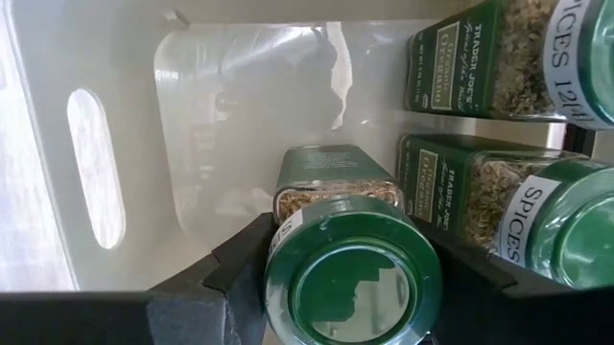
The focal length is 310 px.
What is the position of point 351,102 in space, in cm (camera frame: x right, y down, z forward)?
(2.5, -4.0, 17.4)

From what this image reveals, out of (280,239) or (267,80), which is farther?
(267,80)

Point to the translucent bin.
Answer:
(114, 144)

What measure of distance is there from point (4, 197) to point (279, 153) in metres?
0.148

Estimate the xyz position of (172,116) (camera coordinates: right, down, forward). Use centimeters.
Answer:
(-7.2, -3.1, 16.5)

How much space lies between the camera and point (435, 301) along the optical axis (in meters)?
0.077

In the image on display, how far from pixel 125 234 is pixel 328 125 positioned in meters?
0.112

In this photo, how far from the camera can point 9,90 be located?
15.4 cm

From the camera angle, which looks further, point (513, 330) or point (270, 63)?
point (270, 63)

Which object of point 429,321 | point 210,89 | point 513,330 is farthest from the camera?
point 210,89

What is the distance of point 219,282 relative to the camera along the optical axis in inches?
2.39

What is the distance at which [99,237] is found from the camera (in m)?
0.174

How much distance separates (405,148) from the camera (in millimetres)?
162

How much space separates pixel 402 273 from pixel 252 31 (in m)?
0.142

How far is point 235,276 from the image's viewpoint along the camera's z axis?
0.212 feet

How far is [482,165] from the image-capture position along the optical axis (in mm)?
103

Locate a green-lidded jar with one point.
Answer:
[350, 264]

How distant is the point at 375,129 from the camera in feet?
0.584

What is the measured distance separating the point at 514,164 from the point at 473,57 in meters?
0.042
